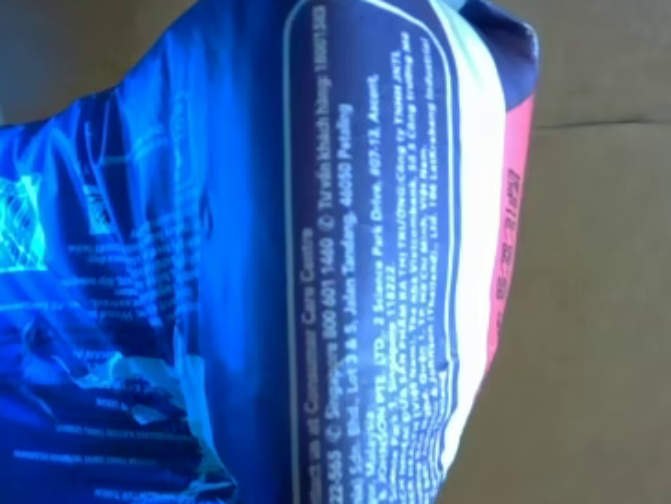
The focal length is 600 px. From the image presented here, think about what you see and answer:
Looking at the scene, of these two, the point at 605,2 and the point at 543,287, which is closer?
the point at 605,2

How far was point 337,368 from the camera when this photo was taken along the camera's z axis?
6.0 cm

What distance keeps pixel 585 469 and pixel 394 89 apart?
40.0cm

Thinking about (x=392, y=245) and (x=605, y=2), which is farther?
(x=605, y=2)

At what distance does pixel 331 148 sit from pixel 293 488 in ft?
0.114

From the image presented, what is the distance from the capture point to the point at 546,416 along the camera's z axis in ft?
1.156

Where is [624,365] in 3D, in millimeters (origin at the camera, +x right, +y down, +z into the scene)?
(147, 58, 305)

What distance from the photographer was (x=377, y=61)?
2.39 inches

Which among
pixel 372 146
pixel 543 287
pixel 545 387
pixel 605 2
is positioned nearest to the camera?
pixel 372 146

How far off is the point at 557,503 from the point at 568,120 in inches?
13.11

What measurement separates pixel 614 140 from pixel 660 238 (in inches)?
2.19

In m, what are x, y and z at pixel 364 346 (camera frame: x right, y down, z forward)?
(0.003, 0.010, 0.061)

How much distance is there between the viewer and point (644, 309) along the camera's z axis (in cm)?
27.2

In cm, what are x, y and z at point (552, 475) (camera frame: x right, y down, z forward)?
(14.8, 15.3, 40.6)

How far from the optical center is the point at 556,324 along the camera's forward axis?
0.289 meters

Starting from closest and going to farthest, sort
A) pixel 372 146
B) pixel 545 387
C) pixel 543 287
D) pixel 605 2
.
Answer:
1. pixel 372 146
2. pixel 605 2
3. pixel 543 287
4. pixel 545 387

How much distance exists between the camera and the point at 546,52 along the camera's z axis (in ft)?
0.622

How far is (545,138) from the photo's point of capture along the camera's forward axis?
8.38 inches

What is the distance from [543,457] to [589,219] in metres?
0.214

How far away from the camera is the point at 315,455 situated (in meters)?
0.060

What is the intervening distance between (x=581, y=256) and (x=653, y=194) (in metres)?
0.040

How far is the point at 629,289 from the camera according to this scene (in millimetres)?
264
